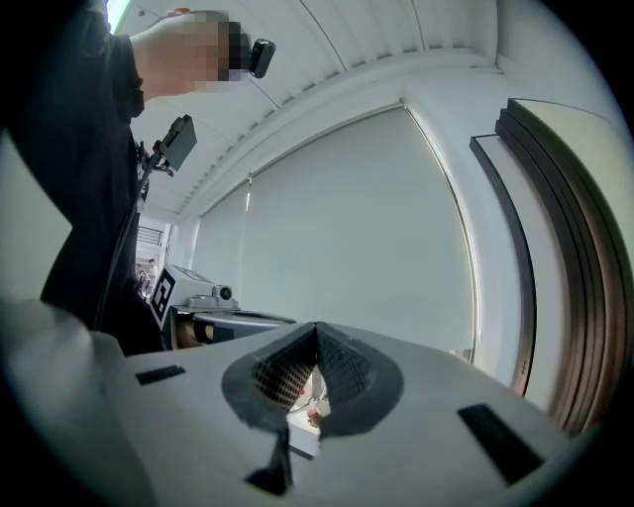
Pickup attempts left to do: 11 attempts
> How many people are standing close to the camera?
One person
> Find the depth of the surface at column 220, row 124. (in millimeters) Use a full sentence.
In this image, the depth of the surface at column 220, row 124 is roughly 1172 millimetres.
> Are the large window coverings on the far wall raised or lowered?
Lowered
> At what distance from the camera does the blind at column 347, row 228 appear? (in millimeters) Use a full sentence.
The camera sees the blind at column 347, row 228 at a depth of 943 millimetres.
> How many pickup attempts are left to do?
11 attempts
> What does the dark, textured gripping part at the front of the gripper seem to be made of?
It seems to be made of a flexible, rubbery material.
